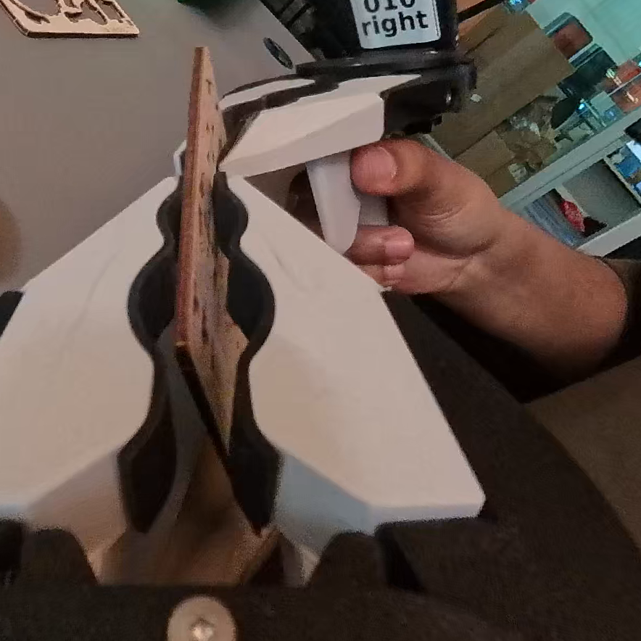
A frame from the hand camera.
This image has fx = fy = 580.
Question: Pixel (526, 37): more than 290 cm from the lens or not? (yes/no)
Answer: yes

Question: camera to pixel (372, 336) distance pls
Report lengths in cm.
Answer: 9.1

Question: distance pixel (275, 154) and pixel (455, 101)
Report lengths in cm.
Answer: 9.0

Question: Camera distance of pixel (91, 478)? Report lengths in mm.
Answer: 66

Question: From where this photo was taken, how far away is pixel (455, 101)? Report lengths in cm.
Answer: 22.2

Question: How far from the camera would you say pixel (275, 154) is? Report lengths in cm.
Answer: 16.8

